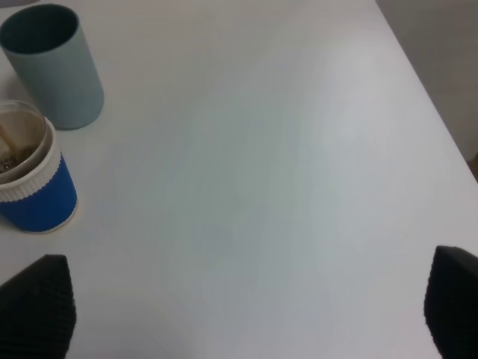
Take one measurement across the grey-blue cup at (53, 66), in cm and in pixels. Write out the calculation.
True span ≈ 6.4 cm
Edges: (20, 79), (90, 54)
Span in the image = √((90 - 20)² + (79 - 54)²) = 74 px
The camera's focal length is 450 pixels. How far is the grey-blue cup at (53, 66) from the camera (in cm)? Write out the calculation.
Depth = focal length · true span / span in the image = 450 · 6.4 / 74 = 38.9 cm
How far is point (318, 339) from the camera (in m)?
0.323
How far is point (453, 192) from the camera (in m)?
0.397
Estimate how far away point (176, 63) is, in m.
0.517
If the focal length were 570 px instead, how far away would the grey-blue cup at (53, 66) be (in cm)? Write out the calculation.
Depth = focal length · true span / span in the image = 570 · 6.4 / 74 = 49.3 cm
